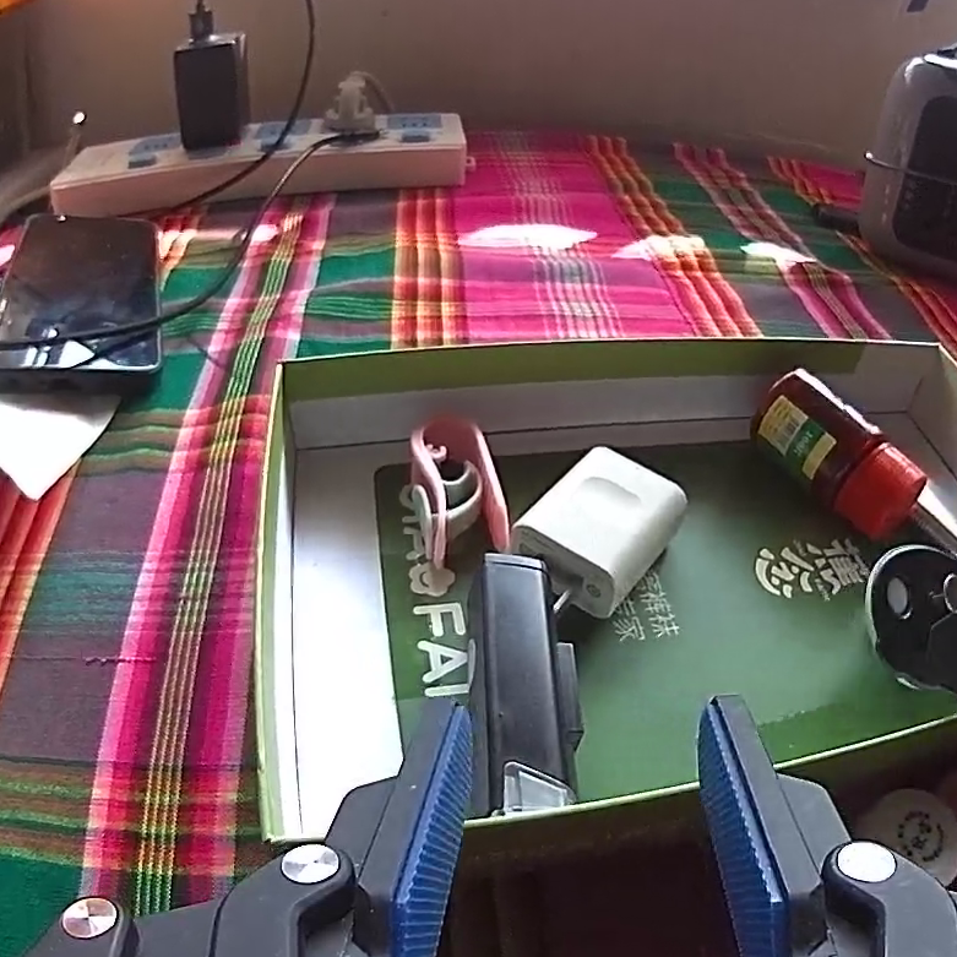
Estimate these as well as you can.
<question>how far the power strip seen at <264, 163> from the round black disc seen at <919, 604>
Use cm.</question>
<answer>Looks like 39.1 cm.</answer>
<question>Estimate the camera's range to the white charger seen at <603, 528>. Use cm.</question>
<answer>It's 19.7 cm away.</answer>
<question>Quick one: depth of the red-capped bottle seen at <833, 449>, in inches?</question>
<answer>Its depth is about 8.9 in.</answer>
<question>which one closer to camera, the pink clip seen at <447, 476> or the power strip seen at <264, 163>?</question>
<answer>The pink clip, I think.</answer>
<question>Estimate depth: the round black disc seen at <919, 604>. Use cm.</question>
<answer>I'd estimate 19.3 cm.</answer>
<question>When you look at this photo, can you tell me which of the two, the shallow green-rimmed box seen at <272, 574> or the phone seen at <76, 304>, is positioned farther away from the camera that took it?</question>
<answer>the phone</answer>
